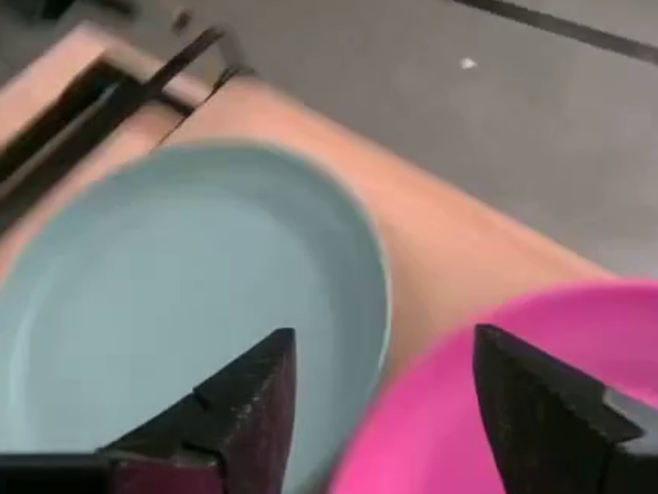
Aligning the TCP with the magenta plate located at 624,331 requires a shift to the right.
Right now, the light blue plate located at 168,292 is sixteen centimetres from the gripper tips.
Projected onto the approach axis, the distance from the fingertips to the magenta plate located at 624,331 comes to five centimetres.
